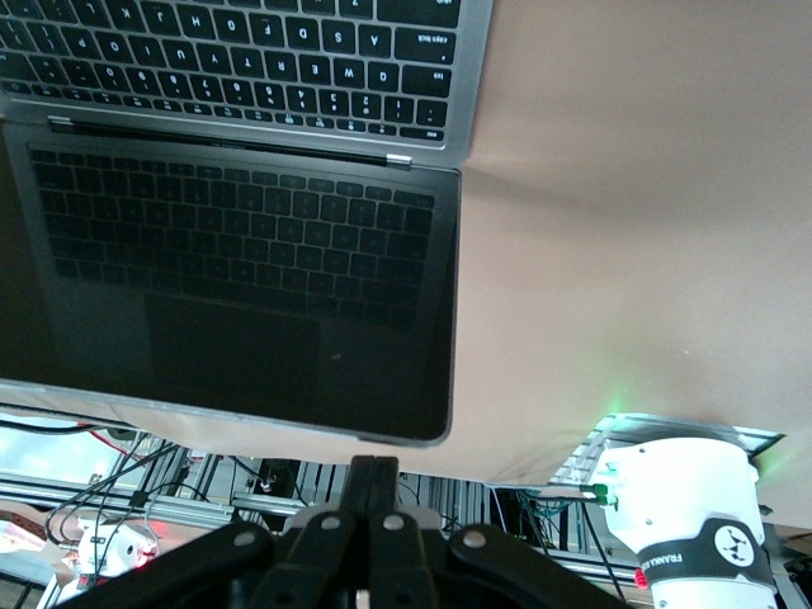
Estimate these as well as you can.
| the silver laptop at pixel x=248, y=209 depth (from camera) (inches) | 10.3 |
